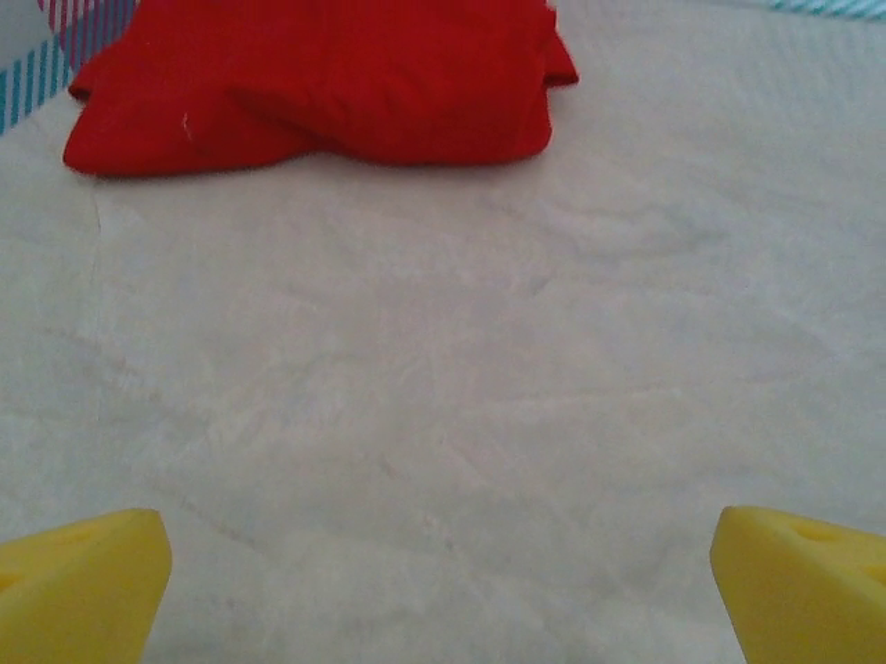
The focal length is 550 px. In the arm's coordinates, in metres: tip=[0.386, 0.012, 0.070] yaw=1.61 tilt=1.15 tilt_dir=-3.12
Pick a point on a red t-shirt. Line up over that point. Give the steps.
Red t-shirt: pixel (319, 76)
Spot straight below the gripper: (429, 613)
Gap right in the picture ≈ -0.047 m
Gap up in the picture ≈ 0.195 m
Picture right, in the arm's axes = (cos(yaw), sin(yaw)) = (cos(1.61), sin(1.61)) = (-0.039, 0.999)
Picture up, in the arm's axes = (-sin(yaw), cos(yaw)) = (-0.999, -0.039)
Move = gap right × picture right + gap up × picture up = -0.047 × (-0.039, 0.999) + 0.195 × (-0.999, -0.039) = (-0.193, -0.055) m
New position = tip + move = (0.386, 0.012) + (-0.193, -0.055) = (0.193, -0.043) m
Length of the move = √((-0.193)² + (-0.055)²) = 0.201 m
Lined up before moving (within 0.02 m)? 0.201 ≥ 0.02, so no
